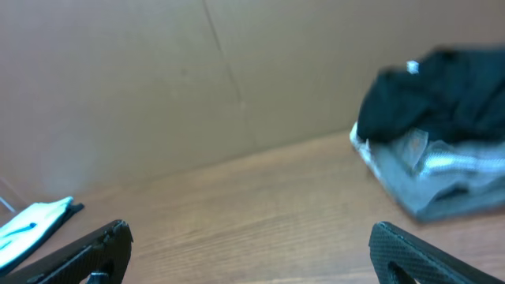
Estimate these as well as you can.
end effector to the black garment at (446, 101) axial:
28 centimeters
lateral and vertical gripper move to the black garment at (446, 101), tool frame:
right by 28 centimeters / down by 3 centimeters
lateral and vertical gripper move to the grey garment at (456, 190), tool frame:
right by 26 centimeters / down by 12 centimeters
